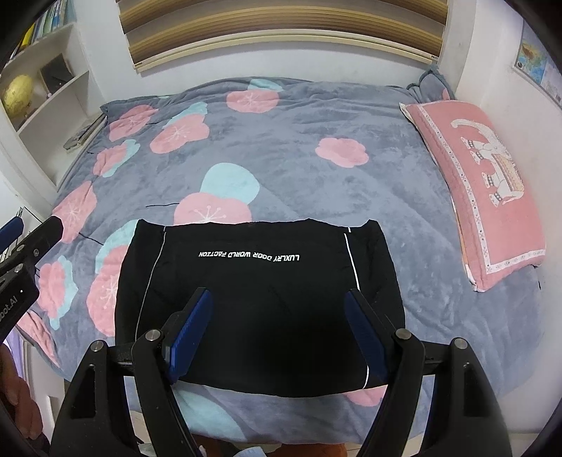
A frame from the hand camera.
Tell me the distance from the viewpoint to the point at (252, 329). Give it in m.
~0.323 m.

Tell me the distance from the viewpoint to the point at (337, 261). Give it in m.
~0.374 m.

Tell me the distance from the viewpoint to the point at (139, 319). Give it in m.
~0.323 m.

Tell me the distance from the viewpoint to the point at (241, 275). Give it in m.
~0.371 m.

Tell me the distance from the viewpoint to the point at (438, 235). Give it in m.
~0.432 m.

Tell me the distance from the viewpoint to the point at (412, 233). Give it in m.
~0.437 m.

